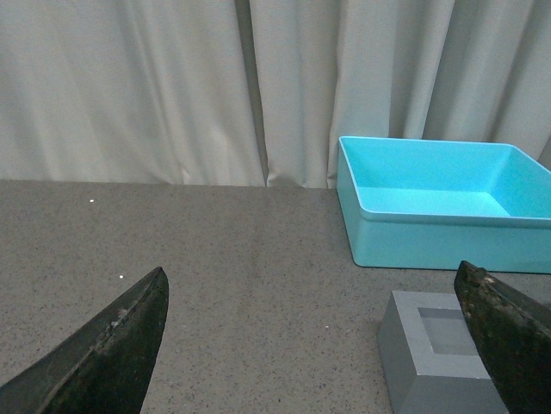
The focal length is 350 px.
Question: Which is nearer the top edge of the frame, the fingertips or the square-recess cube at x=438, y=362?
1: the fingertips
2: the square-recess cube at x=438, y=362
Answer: 1

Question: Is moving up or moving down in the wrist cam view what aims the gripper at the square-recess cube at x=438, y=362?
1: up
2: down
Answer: 2

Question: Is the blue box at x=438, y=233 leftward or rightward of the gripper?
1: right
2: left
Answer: 1

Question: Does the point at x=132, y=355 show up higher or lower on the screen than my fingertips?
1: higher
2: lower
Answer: 2

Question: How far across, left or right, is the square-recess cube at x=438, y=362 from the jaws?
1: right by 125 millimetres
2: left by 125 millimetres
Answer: 1

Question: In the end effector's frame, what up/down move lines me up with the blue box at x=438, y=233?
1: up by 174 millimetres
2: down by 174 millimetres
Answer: 2

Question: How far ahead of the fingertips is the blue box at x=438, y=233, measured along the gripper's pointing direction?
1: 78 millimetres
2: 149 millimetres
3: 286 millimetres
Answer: 3

